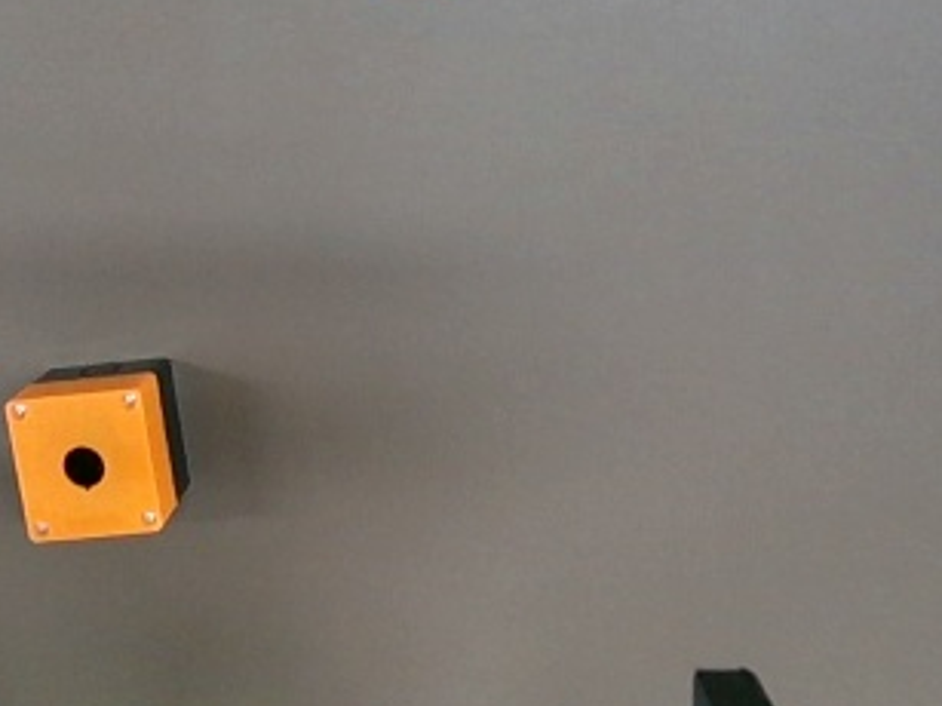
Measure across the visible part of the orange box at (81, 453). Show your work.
Real size ~ 8.7 cm
Edge pixels: (15, 462), (182, 441)
Apparent size = sqrt((182 - 15)**2 + (462 - 441)**2) = 168 px
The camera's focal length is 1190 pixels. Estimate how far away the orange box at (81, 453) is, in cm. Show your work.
Depth = focal length * real size / apparent size = 1190 * 8.7 / 168 = 61.6 cm
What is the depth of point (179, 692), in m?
0.71
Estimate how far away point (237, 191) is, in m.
0.65
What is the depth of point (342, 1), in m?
0.63
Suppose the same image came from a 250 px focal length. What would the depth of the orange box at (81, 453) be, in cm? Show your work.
Depth = focal length * real size / apparent size = 250 * 8.7 / 168 = 12.9 cm
